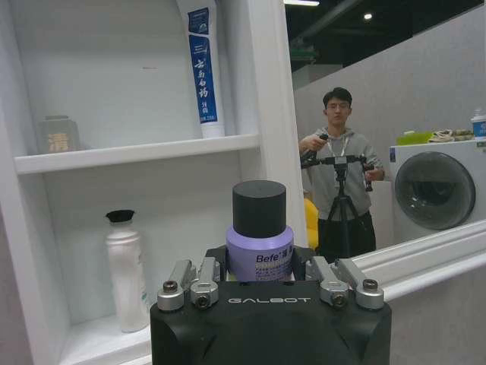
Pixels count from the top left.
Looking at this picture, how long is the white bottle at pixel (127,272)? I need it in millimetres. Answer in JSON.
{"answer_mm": 145}

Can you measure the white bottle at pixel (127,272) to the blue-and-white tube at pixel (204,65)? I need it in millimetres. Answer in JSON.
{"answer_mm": 280}

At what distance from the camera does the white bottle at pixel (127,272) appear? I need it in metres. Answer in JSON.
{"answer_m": 0.345}

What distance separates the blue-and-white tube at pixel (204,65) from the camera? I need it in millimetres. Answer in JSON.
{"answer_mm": 400}

